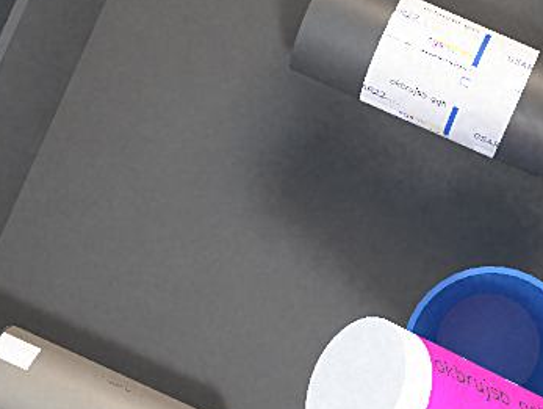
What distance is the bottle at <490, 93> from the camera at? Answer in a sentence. The distance between the camera and the bottle at <490, 93> comes out to 27.8 inches.
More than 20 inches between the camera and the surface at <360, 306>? Yes.
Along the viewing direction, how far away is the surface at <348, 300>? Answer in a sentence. The depth at the surface at <348, 300> is 30.5 inches.
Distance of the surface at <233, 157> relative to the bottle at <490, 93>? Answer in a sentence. Going straight from the bottle at <490, 93> to the surface at <233, 157> covers 6.0 inches.
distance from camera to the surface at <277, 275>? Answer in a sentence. The depth at the surface at <277, 275> is 30.7 inches.
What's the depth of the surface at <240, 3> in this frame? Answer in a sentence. As far as I can tell, the surface at <240, 3> is 30.9 inches from the camera.
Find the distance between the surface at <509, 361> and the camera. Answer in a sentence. In camera coordinates, the surface at <509, 361> has a depth of 29.9 inches.
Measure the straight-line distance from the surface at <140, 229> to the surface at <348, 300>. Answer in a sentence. Measured in 3D, the distance from the surface at <140, 229> to the surface at <348, 300> is 4.7 inches.
